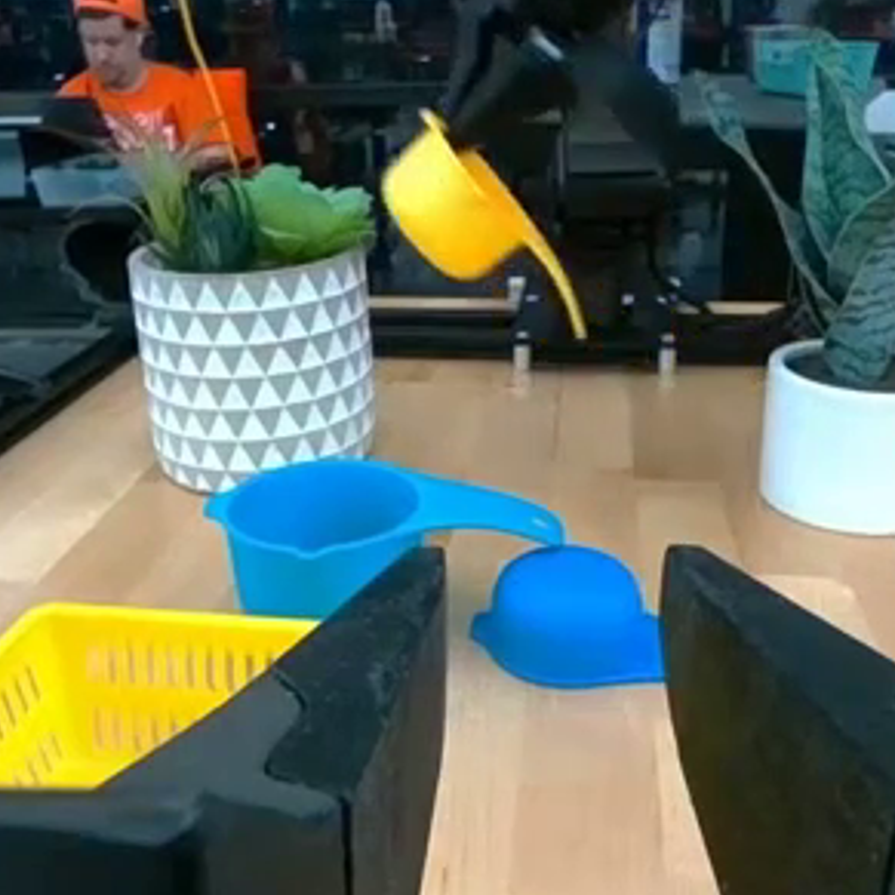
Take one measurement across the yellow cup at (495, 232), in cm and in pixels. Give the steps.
True size: about 5.0 cm
Opposite edges: (453, 275), (520, 208)
Size in pixels = sqrt((520 - 453)^2 + (275 - 208)^2) = 95 px
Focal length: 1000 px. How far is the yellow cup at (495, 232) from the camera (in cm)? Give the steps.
Depth = focal length * true size / size in pixels = 1000 * 5.0 / 95 = 52.6 cm
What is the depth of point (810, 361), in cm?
53.5
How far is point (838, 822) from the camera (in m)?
0.066
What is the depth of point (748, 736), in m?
0.081
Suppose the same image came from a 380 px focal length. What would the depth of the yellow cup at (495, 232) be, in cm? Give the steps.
Depth = focal length * true size / size in pixels = 380 * 5.0 / 95 = 20.0 cm
